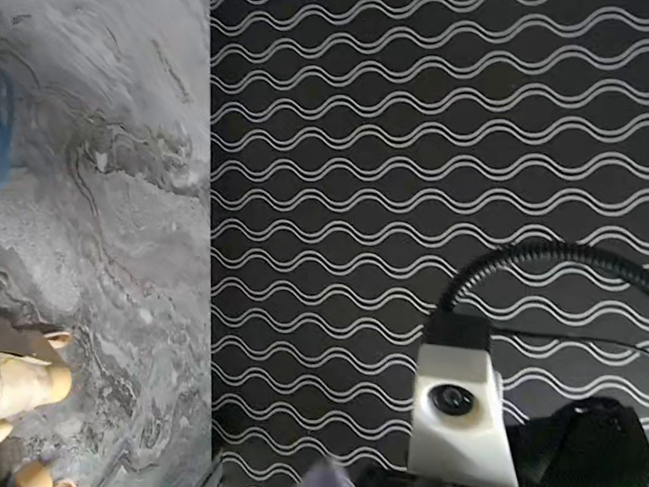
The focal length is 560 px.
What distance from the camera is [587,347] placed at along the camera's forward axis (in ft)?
2.475

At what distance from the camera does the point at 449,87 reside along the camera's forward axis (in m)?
0.772

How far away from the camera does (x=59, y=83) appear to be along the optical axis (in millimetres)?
412

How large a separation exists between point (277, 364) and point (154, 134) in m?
0.383

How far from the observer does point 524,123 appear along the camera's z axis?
759mm

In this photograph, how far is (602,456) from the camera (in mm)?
360

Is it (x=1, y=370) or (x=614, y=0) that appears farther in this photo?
(x=614, y=0)

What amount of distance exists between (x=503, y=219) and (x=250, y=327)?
370 millimetres

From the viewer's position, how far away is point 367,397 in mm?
808

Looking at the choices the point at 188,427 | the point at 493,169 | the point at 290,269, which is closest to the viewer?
the point at 188,427

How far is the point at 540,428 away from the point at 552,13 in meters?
0.554

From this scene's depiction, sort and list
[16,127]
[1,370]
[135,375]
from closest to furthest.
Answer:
1. [1,370]
2. [16,127]
3. [135,375]

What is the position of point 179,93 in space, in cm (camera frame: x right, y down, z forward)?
(-18.2, -17.5, 65.8)

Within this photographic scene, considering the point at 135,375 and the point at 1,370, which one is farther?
the point at 135,375

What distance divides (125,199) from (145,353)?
16.2cm

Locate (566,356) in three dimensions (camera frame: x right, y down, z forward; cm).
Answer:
(28.1, 12.4, 75.9)

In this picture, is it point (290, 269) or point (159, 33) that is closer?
point (159, 33)

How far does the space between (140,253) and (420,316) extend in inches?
15.42

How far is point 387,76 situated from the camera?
2.570 feet

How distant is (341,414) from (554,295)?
1.016 feet

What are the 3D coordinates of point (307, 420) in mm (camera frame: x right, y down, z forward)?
(-34, 232, 824)

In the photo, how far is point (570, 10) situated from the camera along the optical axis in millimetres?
748

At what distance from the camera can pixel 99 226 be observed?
48.3 centimetres
